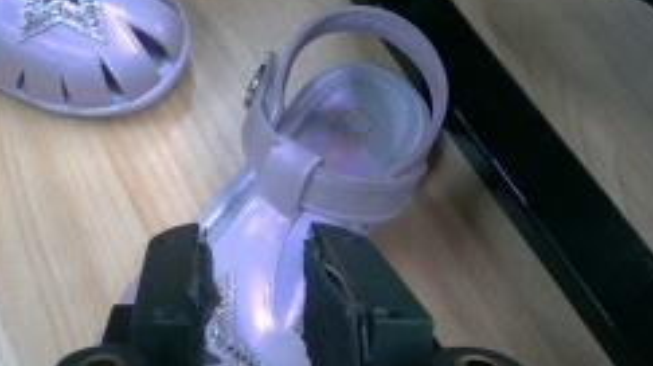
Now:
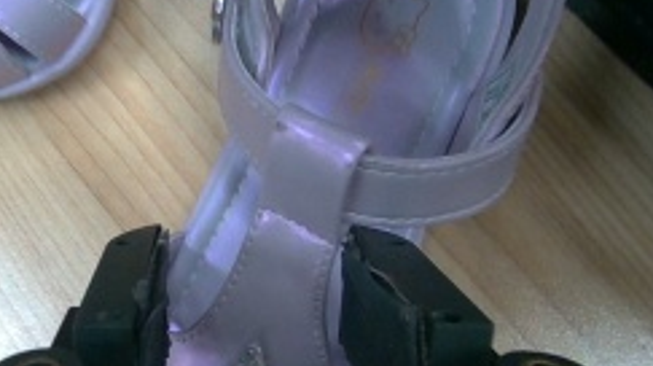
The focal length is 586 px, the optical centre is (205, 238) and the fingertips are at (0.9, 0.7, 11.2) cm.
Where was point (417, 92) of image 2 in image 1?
[362, 171]
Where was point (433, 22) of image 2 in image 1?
[378, 136]
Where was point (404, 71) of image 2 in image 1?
[356, 159]
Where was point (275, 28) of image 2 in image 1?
[283, 110]
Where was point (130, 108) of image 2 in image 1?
[170, 146]
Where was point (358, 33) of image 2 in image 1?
[332, 131]
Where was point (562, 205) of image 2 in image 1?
[440, 270]
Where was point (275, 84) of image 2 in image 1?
[279, 132]
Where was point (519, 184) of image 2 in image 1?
[415, 247]
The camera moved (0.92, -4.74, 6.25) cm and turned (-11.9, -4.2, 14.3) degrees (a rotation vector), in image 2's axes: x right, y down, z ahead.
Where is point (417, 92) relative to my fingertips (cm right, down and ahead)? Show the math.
Same point in image 1: (362, 171)
Lens distortion: small
With the camera's turn undone = (362, 171) rotated by (11.9, 4.2, -14.3) degrees = (380, -5)
Parallax in y = -5 - 92 = -97 px
Pixels from centre = -5 - 238 = -243 px
Depth = (focal length · move down - pixels from centre · move ahead) / parallax = (586 · (-4.74) - (-243) · 6.25) / (-97) = (-2777.64 - (-1518.75)) / (-97) = -1258.89 / (-97) = 13.0 cm
Right of the camera = (x - centre x) · depth / focal length = (417 - 205) · 13.0 / 586 = 4.7 cm
Down from the camera = (y - centre y) · depth / focal length = (92 - 238) · 13.0 / 586 = -3.2 cm
From the fingertips = (right, down, depth) - fingertips = (4.7, -3.2, 13.0) - (0.9, 0.7, 11.2) = (3.8, -3.9, 1.8) cm
Between the fingers? no
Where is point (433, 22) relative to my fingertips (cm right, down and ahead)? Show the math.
Same point in image 1: (378, 136)
Lens distortion: small
With the camera's turn undone = (378, 136) rotated by (11.9, 4.2, -14.3) degrees = (390, -49)
Parallax in y = -49 - 22 = -71 px
Pixels from centre = -49 - 238 = -287 px
Depth = (focal length · move down - pixels from centre · move ahead) / parallax = (586 · (-4.74) - (-287) · 6.25) / (-71) = (-2777.64 - (-1793.75)) / (-71) = -983.89 / (-71) = 13.9 cm
Right of the camera = (x - centre x) · depth / focal length = (433 - 205) · 13.9 / 586 = 5.4 cm
Down from the camera = (y - centre y) · depth / focal length = (22 - 238) · 13.9 / 586 = -5.1 cm
From the fingertips = (right, down, depth) - fingertips = (5.4, -5.1, 13.9) - (0.9, 0.7, 11.2) = (4.5, -5.8, 2.7) cm
Between the fingers? no
